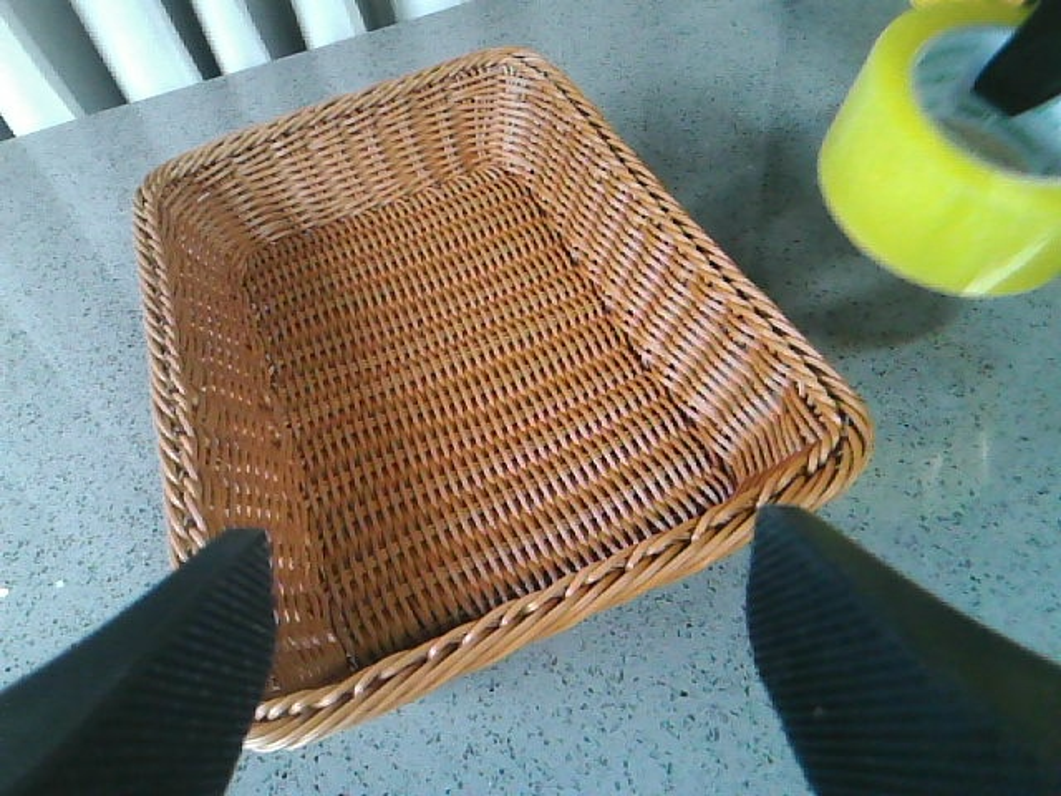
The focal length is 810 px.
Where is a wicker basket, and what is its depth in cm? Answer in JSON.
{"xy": [499, 65], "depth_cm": 47.1}
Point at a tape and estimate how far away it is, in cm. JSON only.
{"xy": [930, 184], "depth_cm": 24.5}
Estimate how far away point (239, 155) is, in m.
0.45
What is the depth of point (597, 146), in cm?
40.6
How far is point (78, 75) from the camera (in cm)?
62.5
